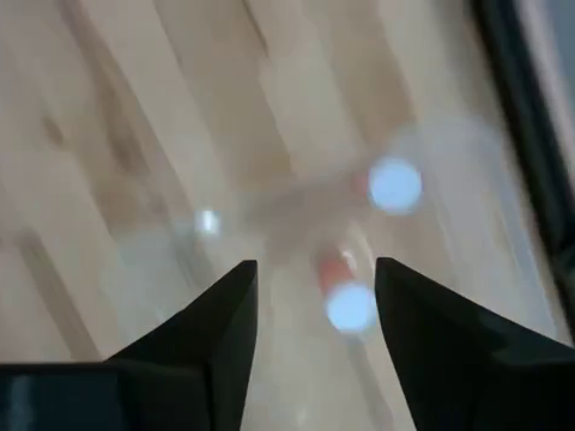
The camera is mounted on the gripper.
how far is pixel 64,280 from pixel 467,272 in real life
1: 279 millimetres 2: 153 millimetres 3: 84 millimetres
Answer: 1
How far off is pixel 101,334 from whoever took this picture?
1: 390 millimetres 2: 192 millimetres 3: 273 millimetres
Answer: 3
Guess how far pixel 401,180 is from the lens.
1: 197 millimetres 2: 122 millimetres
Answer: 1
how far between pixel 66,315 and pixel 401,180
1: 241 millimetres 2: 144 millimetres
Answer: 1
